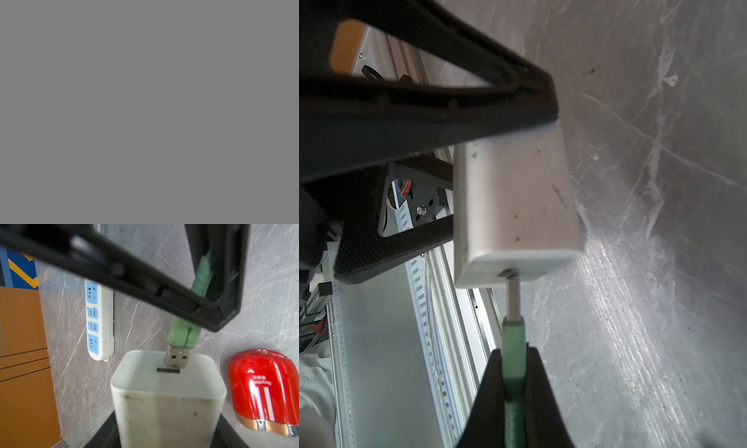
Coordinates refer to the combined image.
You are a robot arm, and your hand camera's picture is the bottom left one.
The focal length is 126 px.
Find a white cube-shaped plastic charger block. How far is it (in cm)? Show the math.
Position in the image: (165, 389)
Endpoints: (112, 398), (225, 398)
Size in the image = 225 - 112 = 113 px
Real size ≈ 4.9 cm
Distance from the camera = focal length * real size / size in the image = 126 * 4.9 / 113 = 5.5 cm
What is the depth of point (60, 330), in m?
0.380
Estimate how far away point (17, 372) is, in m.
0.423
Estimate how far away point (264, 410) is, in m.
0.110
